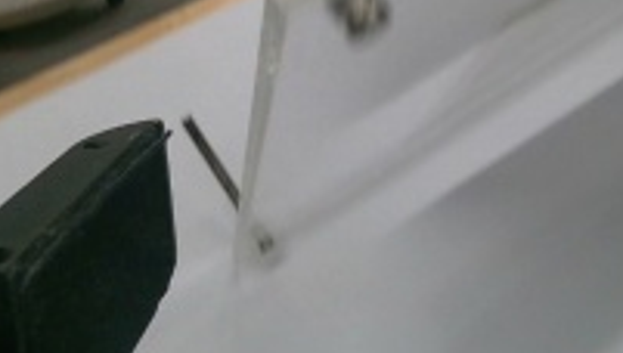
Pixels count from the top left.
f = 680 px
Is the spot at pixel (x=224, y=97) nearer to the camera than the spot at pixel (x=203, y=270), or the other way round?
the spot at pixel (x=203, y=270)
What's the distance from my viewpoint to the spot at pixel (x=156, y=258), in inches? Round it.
4 in
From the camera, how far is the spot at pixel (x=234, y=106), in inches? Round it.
16 in
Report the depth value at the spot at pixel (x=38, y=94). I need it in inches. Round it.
19 in
